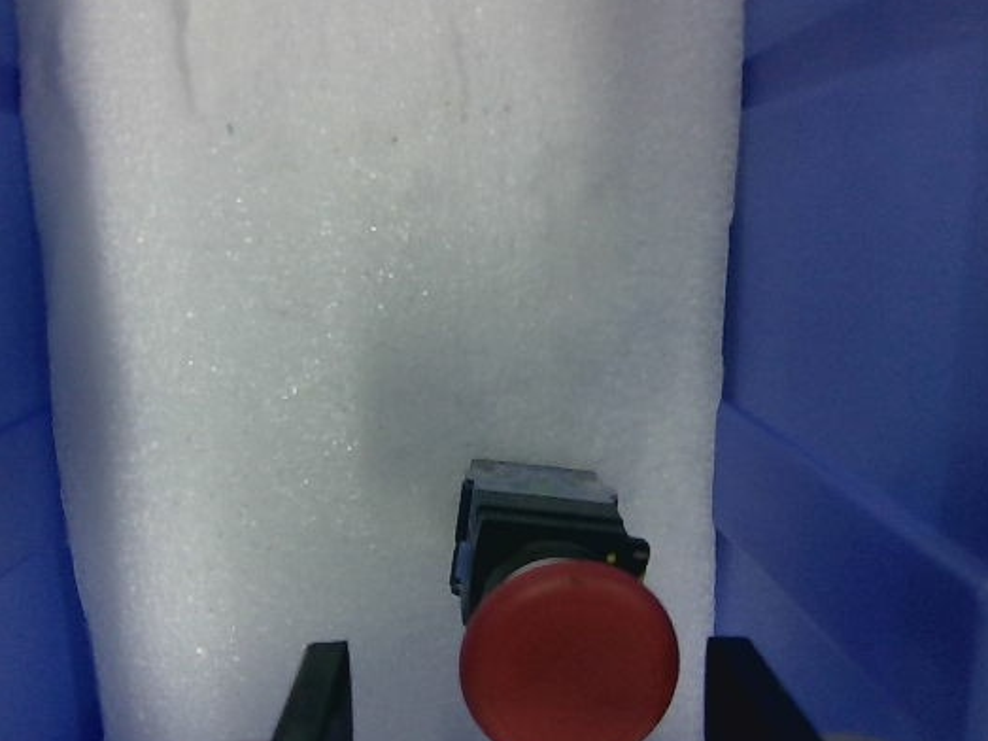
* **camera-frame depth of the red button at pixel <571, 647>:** 147 millimeters
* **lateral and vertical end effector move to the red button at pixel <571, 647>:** 7 millimeters right, then 13 millimeters up
